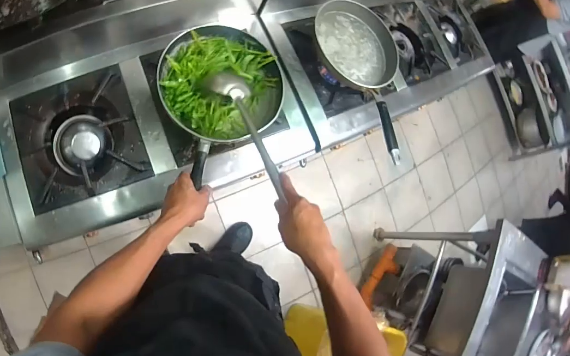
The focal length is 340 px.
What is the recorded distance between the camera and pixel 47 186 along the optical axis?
61.2cm

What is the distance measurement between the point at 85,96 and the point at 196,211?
423mm

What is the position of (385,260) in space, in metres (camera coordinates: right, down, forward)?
(0.510, 0.400, 1.567)

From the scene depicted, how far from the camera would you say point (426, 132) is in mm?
2004

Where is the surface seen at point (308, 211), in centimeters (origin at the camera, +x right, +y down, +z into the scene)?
(3.9, 5.2, 53.1)

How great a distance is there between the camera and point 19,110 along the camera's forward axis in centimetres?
59.3

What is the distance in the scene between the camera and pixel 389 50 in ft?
3.257

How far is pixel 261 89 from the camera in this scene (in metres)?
0.789

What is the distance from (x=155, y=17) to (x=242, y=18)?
242 mm

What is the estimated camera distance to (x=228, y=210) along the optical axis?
4.952ft

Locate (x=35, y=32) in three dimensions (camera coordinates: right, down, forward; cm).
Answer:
(-51.7, -31.3, 51.9)

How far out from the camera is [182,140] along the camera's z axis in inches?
29.67

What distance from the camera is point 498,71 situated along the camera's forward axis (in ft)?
7.043

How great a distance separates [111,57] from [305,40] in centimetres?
52.8

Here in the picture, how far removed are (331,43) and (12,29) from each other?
0.818 meters

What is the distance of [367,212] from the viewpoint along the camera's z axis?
5.784ft
